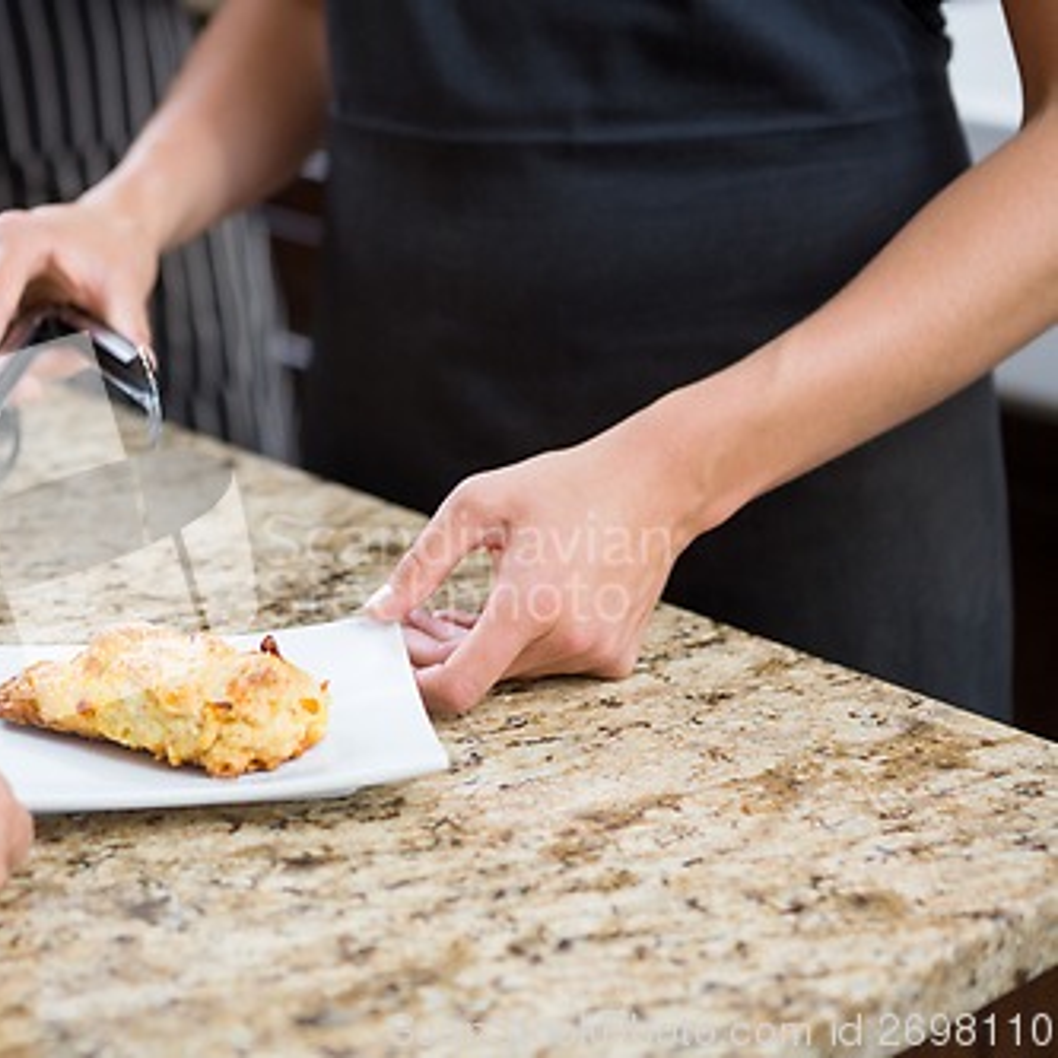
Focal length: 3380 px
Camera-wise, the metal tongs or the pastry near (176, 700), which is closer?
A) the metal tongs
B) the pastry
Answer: B) the pastry
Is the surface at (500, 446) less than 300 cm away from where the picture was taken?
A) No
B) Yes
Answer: B) Yes
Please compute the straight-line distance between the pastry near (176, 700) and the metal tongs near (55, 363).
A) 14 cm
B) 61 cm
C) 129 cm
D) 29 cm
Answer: D) 29 cm
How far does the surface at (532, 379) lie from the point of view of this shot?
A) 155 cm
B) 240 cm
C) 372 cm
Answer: A) 155 cm
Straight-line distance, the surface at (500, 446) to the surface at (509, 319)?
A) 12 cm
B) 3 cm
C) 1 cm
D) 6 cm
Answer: D) 6 cm
